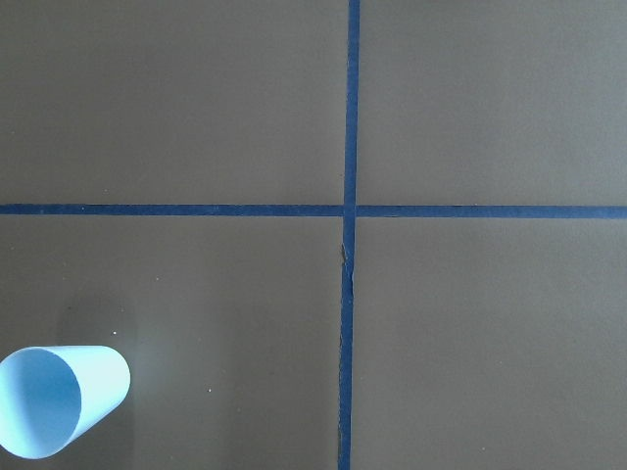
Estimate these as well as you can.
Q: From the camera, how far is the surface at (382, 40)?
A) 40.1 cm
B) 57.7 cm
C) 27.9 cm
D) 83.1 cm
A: A) 40.1 cm
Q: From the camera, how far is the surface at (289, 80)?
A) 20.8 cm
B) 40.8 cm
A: B) 40.8 cm
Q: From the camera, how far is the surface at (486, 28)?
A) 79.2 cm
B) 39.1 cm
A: B) 39.1 cm
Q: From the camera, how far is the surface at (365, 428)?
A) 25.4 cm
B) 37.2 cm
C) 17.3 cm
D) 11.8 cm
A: B) 37.2 cm
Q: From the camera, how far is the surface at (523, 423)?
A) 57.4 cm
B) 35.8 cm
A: B) 35.8 cm
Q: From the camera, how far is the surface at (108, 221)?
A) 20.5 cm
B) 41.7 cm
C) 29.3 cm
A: B) 41.7 cm
